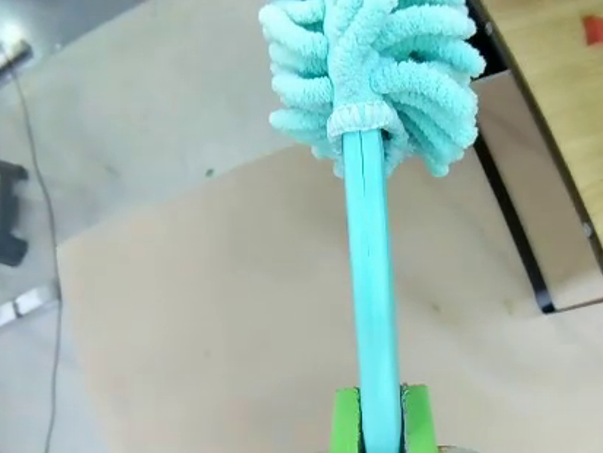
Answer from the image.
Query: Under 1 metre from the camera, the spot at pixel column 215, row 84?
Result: No
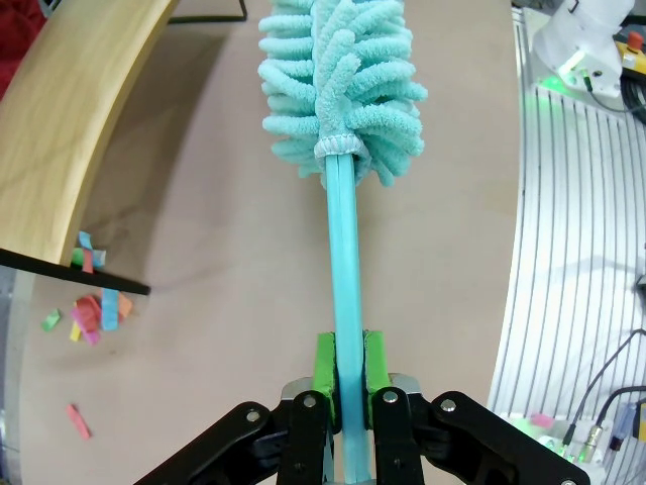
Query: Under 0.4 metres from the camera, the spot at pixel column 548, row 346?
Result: No
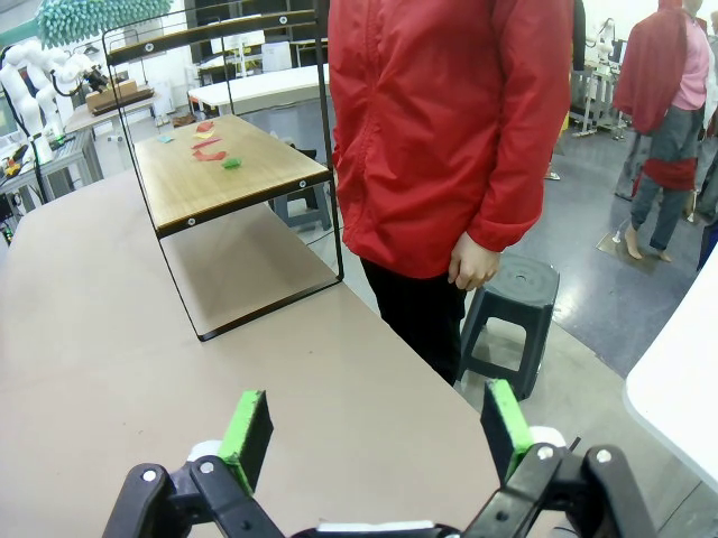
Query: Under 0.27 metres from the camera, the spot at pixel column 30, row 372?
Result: No
